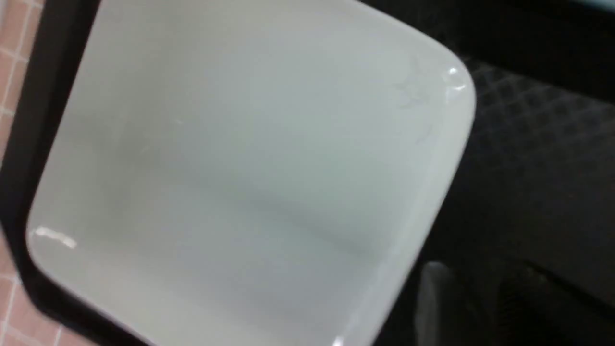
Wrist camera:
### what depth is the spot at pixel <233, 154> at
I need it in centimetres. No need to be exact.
roughly 27 cm

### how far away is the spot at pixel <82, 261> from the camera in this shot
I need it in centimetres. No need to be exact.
roughly 31 cm

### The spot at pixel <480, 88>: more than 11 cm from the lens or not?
yes

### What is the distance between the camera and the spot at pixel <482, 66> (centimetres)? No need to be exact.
roughly 23 cm

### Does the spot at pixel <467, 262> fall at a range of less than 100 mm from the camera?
no

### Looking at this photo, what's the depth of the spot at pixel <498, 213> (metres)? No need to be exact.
roughly 0.24 m

